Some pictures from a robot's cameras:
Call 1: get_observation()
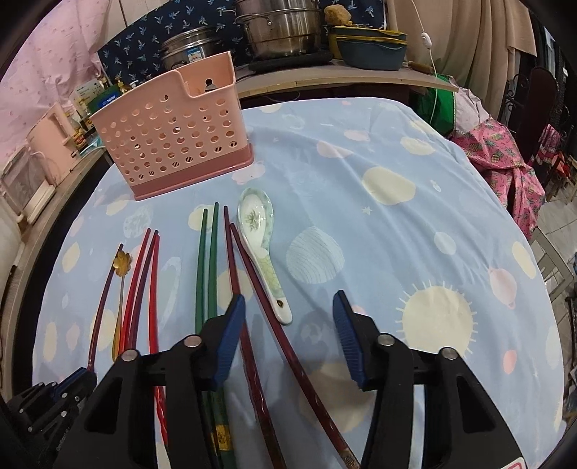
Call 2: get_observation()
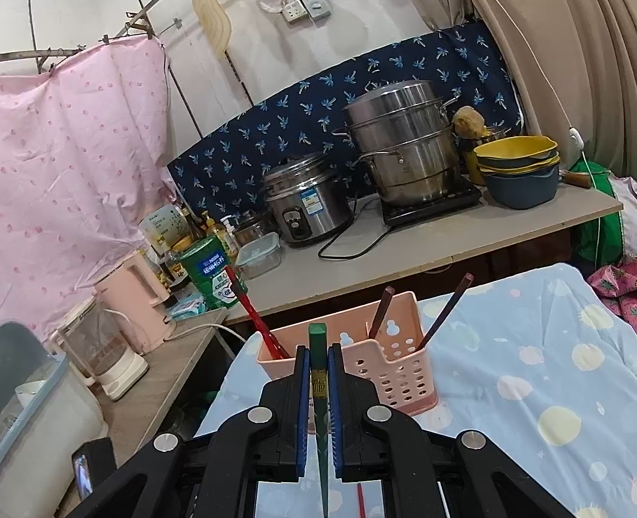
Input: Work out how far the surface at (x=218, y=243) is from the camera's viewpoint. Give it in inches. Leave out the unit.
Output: 30.9
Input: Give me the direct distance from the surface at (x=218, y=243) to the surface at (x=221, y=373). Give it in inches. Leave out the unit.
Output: 14.8
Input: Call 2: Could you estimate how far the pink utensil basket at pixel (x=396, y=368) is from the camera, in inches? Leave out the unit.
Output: 11.9
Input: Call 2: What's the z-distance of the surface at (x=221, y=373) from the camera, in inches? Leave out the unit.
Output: 32.0
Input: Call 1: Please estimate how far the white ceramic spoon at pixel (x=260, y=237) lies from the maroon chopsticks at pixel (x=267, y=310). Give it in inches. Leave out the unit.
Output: 2.5
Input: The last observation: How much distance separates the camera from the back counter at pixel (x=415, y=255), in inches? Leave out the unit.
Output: 25.4
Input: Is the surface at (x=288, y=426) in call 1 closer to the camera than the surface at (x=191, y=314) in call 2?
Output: yes
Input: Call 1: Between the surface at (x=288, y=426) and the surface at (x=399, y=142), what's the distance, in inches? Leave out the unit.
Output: 12.8
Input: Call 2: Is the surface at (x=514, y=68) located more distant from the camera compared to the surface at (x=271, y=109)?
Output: no
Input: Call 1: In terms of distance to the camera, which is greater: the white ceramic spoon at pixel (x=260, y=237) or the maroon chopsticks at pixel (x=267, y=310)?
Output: white ceramic spoon
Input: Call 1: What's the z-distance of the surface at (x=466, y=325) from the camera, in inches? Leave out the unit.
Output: 4.5
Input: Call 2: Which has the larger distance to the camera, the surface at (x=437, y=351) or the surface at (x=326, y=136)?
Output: surface at (x=326, y=136)
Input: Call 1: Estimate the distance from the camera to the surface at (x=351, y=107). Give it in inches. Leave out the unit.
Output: 13.5
